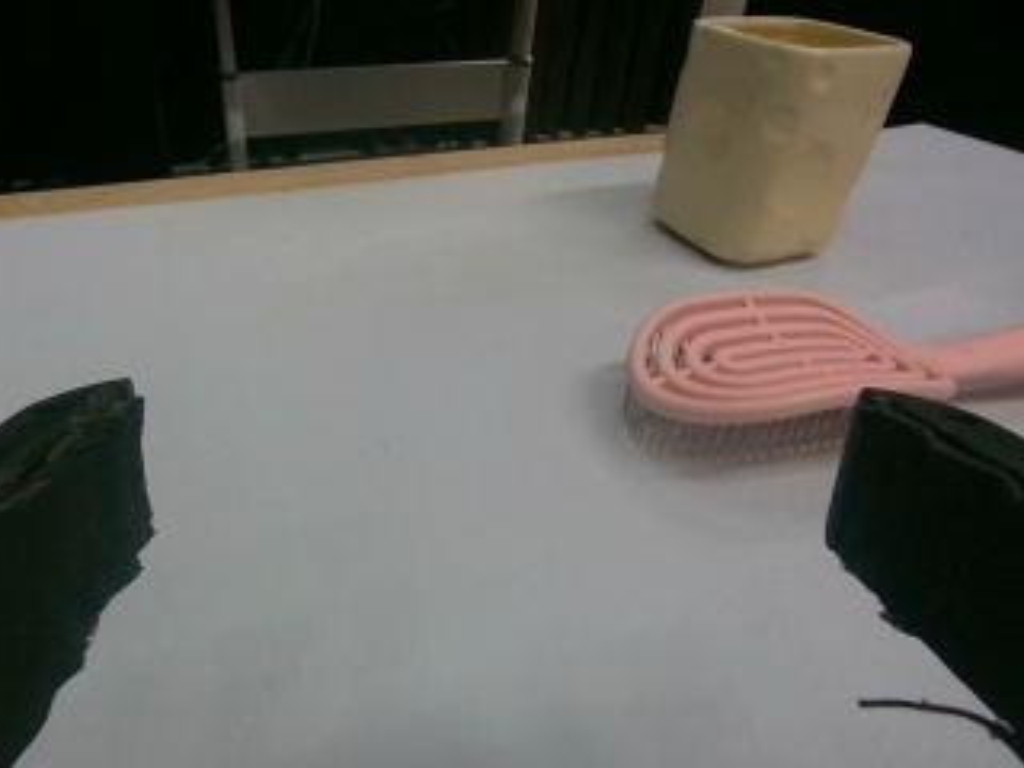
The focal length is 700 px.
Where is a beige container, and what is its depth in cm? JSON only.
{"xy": [788, 88], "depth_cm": 31.9}
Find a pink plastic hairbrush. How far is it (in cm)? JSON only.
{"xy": [753, 363], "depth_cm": 24.4}
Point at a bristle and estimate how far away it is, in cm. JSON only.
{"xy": [712, 443], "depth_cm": 25.8}
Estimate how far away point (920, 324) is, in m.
0.34
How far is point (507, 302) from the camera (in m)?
0.34
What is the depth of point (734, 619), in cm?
19.7
